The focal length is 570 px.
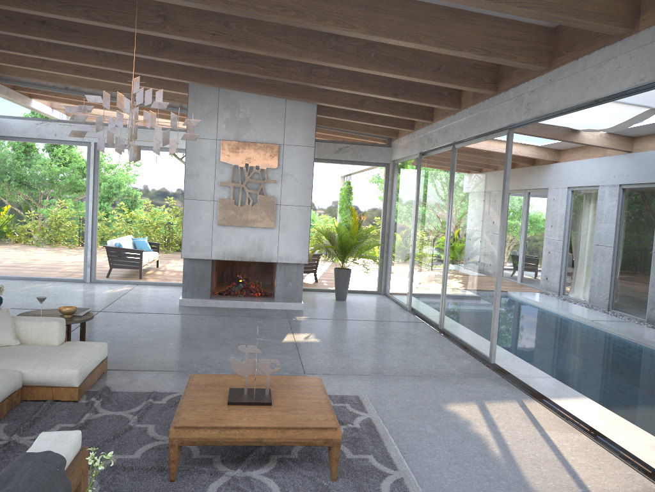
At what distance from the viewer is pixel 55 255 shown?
1087cm

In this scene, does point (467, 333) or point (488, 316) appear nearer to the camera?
point (488, 316)

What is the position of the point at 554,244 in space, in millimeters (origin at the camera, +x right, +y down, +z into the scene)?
(5296, -37, 13212)

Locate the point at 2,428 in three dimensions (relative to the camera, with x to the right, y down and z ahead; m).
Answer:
(-2.32, 1.30, 4.04)

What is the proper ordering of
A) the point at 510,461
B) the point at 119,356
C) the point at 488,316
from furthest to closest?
the point at 488,316, the point at 119,356, the point at 510,461

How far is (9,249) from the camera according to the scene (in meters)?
10.8

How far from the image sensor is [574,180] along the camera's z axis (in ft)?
41.1

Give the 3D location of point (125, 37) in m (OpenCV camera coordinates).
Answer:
(-2.51, -2.58, 7.03)

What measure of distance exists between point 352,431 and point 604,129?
304 inches

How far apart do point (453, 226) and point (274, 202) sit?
2.88 m

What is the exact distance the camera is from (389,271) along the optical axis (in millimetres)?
11397

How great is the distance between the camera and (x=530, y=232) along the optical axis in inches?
573

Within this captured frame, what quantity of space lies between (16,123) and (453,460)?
10.1 meters

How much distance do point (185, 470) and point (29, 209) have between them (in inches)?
340

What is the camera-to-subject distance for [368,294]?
11592mm

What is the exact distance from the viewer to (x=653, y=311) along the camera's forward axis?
9.89 meters

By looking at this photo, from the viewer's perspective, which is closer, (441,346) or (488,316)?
(488,316)

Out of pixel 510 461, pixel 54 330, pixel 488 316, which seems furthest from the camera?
pixel 488 316

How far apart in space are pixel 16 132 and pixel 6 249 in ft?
7.25

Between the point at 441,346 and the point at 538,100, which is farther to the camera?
the point at 441,346

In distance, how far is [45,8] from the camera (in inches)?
229

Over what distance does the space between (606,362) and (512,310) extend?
3.72 m

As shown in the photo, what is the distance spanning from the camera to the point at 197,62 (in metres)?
7.17
